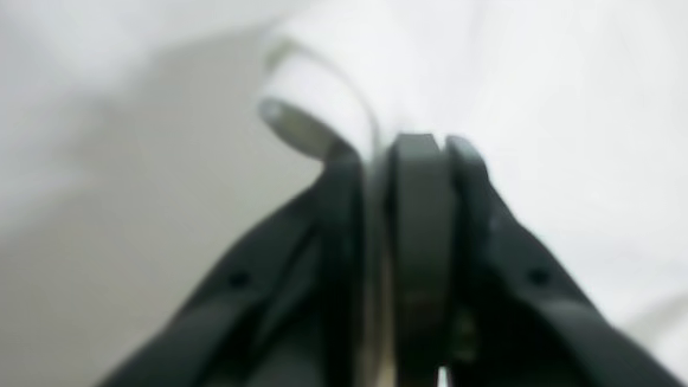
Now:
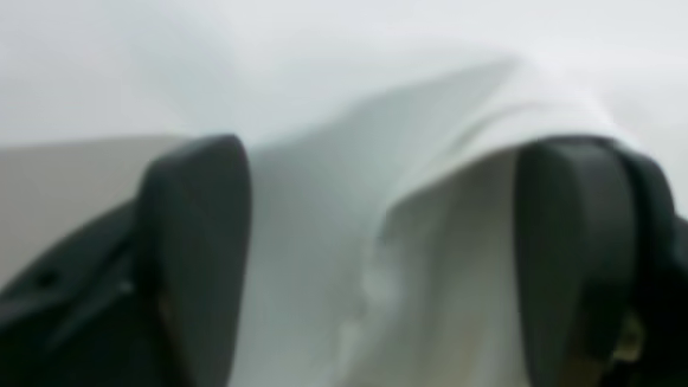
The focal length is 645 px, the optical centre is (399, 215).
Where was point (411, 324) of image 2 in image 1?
hidden
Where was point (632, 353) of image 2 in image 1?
on the gripper
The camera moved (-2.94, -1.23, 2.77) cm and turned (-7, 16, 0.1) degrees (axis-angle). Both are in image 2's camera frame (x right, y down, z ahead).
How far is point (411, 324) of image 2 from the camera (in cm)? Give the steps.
In image 1: hidden, so can't triangulate
Estimated depth ≈ 11.8 cm
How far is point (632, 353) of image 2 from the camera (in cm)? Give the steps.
In image 1: it moves with the camera, so can't triangulate
Estimated depth ≈ 8.8 cm
